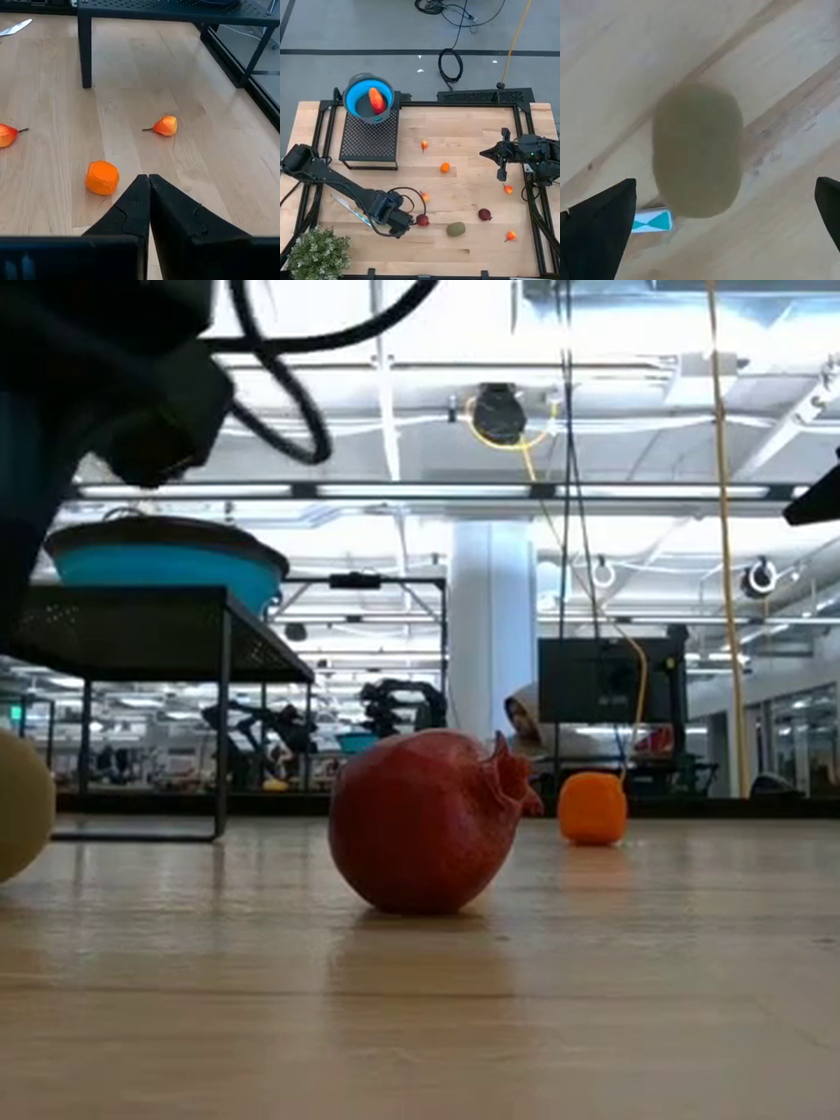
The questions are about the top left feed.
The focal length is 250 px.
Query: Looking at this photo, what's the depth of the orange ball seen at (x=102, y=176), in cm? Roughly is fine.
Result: About 28 cm
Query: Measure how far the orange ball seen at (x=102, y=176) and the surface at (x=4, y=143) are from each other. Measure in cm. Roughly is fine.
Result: About 14 cm
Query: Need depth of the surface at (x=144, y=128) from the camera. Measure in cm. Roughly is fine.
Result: About 40 cm
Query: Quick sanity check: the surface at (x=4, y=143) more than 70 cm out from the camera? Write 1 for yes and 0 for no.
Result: 0
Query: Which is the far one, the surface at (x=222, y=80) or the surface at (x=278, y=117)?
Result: The surface at (x=222, y=80)
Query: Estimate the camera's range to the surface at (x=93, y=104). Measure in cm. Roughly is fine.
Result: About 42 cm
